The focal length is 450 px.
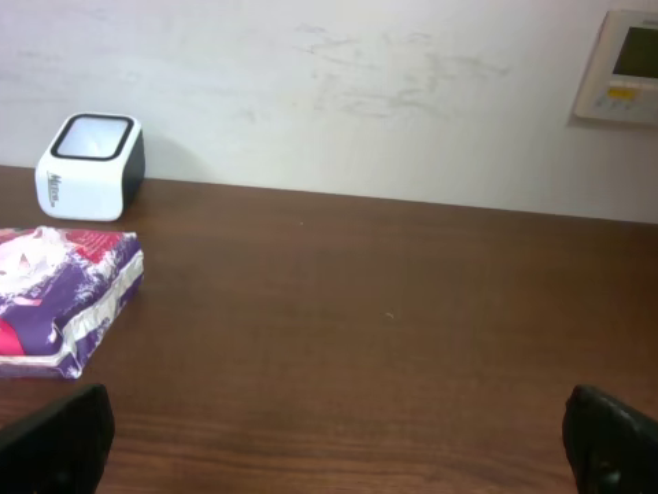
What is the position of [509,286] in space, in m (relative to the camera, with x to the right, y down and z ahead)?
(0.188, 0.041, 0.462)

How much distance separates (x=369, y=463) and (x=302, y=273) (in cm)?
21.1

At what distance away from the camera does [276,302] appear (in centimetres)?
40.1

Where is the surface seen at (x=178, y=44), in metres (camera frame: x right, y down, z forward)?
(-0.184, -0.248, 0.542)

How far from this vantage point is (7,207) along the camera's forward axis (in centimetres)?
50.6

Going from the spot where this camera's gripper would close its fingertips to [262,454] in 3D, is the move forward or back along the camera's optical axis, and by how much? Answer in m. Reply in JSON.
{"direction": "forward", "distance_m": 0.174}

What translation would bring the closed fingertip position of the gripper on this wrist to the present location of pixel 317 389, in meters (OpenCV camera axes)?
(-0.009, 0.067, 0.222)

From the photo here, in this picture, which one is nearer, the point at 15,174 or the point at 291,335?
the point at 291,335

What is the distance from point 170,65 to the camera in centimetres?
55.3

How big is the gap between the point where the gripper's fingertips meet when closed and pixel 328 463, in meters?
0.198

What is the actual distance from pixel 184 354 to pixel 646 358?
0.386 metres

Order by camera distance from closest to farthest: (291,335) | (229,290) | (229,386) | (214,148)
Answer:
(229,386) → (291,335) → (229,290) → (214,148)

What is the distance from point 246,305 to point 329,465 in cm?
16.7

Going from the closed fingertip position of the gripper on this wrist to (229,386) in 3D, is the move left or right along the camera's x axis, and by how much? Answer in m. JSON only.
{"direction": "left", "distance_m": 0.070}

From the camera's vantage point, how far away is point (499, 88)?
57.0 cm

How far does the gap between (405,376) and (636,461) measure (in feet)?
0.893

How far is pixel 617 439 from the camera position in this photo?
0.249ft

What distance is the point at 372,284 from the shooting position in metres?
0.440

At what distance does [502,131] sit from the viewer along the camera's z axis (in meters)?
0.597

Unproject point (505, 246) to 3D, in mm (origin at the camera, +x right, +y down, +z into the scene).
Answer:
(215, -1, 540)

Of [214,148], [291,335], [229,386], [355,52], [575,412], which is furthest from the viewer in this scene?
[214,148]

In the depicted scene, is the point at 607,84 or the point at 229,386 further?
the point at 607,84

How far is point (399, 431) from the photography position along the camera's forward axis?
0.292m

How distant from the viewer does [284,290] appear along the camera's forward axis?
1.369 feet

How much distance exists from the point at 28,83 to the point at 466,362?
2.013 ft

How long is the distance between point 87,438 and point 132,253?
30.6 centimetres

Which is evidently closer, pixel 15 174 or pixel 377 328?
pixel 377 328
